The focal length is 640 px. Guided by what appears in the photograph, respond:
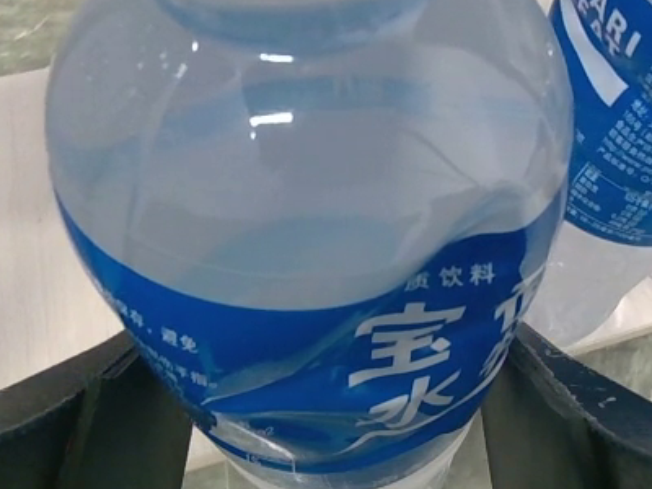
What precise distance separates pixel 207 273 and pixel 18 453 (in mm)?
32

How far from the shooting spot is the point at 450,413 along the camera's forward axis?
95 mm

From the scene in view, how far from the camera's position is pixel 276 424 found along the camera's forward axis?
3.28 inches

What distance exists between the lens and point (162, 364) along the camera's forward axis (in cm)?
7.9

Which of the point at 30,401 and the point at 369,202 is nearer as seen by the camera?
the point at 369,202

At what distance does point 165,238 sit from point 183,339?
13 millimetres

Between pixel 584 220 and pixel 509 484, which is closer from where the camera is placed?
pixel 509 484

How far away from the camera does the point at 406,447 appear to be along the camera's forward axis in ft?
0.322

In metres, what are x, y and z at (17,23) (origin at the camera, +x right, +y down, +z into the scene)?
(-0.197, -0.141, 0.417)

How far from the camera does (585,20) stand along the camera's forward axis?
13.3 cm

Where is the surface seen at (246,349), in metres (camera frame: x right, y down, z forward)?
(-0.008, 0.011, 0.068)

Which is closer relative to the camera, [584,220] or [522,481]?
[522,481]

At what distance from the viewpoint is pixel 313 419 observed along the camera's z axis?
0.082 meters

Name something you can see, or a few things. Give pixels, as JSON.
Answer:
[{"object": "upright water bottle", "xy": [305, 201]}]

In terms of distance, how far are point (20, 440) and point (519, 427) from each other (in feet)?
0.239

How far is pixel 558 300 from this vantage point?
221 millimetres

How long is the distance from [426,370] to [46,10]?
42.7 cm

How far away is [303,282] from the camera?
0.060m
